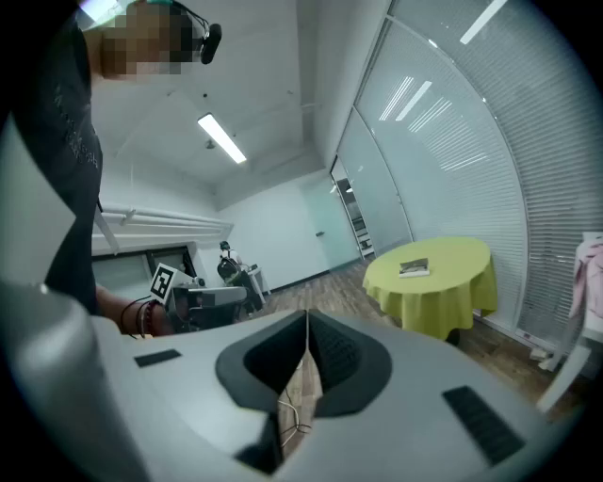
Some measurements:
Work out which of pixel <279, 309> and pixel <246, 205> is closer to the camera. Pixel <279, 309>
what depth is pixel <383, 165> at 1.36 meters
In this image, which is closer: pixel <245, 203> or pixel <365, 216>? Pixel <365, 216>
How far would I have to move to get from pixel <383, 165> to pixel <245, 203> in a straight line? 3.18 meters
If I drew a straight line from pixel <365, 216> to pixel <279, 309>, how long would it be? 2.25 meters
